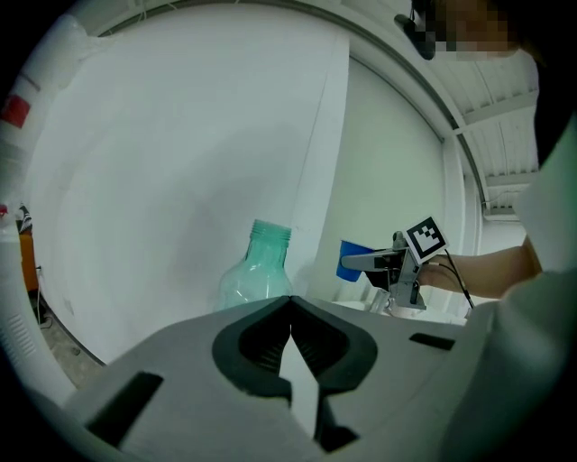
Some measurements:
how far is it point (346,188) to point (248,312)
Answer in cm. 58.3
Let me know the depth of point (166,254). Answer in cm. 26.8
Depth check: is point (195,172) in front of point (207,322) from the camera's point of view? No.
Is the camera more than 70 centimeters away from point (325,296)? No.
Compute the depth of point (288,170) in camera coordinates. Answer in cm. 33.4
